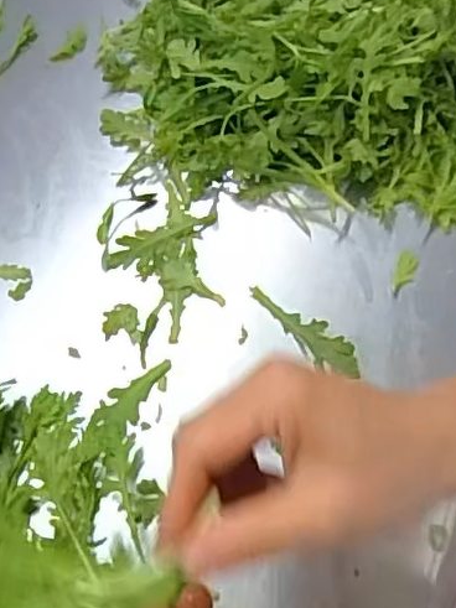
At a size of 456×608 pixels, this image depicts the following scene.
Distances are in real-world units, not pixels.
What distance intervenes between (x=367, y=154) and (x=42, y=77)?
0.277 m

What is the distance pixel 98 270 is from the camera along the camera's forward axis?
495 millimetres

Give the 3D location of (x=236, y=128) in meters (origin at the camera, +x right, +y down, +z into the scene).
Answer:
(0.007, -0.130, 0.522)

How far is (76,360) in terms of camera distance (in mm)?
463

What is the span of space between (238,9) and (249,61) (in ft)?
0.159

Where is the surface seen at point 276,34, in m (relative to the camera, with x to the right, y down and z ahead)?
(0.038, -0.201, 0.516)

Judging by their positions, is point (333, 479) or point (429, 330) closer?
point (333, 479)

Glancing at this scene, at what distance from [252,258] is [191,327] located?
6.9 centimetres

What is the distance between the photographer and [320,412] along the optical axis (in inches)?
11.21

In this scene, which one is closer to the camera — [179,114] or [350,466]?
[350,466]

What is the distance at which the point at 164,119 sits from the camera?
53.3cm

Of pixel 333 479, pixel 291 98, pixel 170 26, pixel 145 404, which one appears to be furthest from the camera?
pixel 170 26

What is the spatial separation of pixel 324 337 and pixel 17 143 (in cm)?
28.0

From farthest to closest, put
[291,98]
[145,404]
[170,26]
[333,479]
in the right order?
[170,26], [291,98], [145,404], [333,479]

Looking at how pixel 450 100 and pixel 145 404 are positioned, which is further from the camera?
pixel 450 100

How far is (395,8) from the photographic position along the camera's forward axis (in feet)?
1.728

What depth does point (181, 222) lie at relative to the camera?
0.500 metres

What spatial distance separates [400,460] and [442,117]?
324 millimetres

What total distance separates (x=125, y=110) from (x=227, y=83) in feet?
0.295

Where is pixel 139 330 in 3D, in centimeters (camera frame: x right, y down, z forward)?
(-5.8, 1.6, 47.2)

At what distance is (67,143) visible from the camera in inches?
21.49

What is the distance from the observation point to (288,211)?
0.534 metres

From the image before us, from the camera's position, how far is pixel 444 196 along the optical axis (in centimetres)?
51.2
